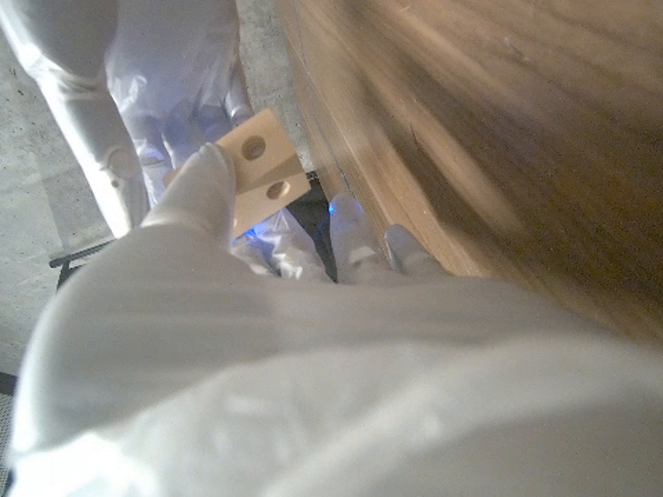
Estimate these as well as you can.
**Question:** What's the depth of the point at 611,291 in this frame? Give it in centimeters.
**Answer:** About 10.7 cm from the camera.

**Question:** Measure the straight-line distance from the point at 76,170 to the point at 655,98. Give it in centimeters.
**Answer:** roughly 99.6 cm

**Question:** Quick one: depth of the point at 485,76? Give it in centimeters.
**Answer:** The depth is 13.2 cm.

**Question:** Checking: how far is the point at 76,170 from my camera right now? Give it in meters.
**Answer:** Roughly 0.741 m.

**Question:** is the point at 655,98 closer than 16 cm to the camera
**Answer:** yes

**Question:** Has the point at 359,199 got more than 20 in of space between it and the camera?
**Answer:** no

